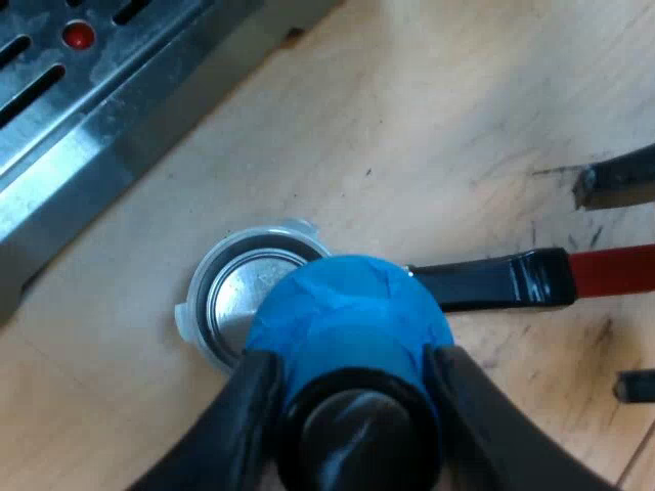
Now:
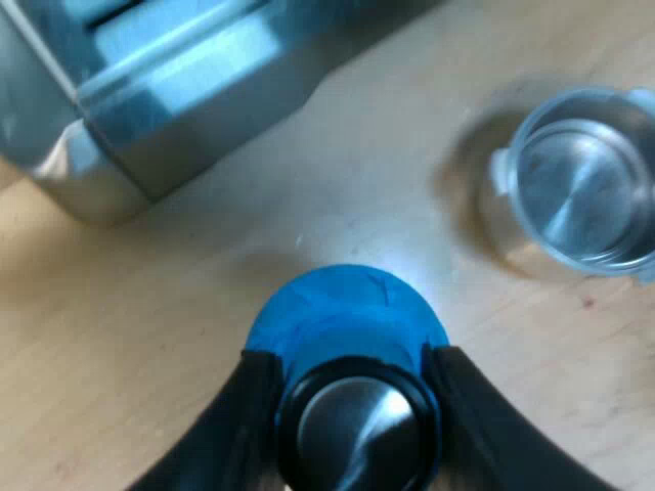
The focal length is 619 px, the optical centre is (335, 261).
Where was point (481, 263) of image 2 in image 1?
hidden
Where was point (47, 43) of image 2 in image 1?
out of view
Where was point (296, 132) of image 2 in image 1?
[29, 331]
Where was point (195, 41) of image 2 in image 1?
out of view
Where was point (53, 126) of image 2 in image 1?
out of view
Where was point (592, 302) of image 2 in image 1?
hidden
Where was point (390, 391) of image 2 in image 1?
moved
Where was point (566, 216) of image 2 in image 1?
hidden
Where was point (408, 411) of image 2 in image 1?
moved
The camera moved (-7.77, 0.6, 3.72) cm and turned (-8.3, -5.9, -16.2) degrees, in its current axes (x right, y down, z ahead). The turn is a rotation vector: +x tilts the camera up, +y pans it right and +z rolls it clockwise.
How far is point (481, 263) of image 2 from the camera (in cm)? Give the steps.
In image 1: hidden, so can't triangulate
Estimated depth ≈ 22.2 cm
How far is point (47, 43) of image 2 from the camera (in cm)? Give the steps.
In image 1: out of view, so can't triangulate
Estimated depth ≈ 15.0 cm
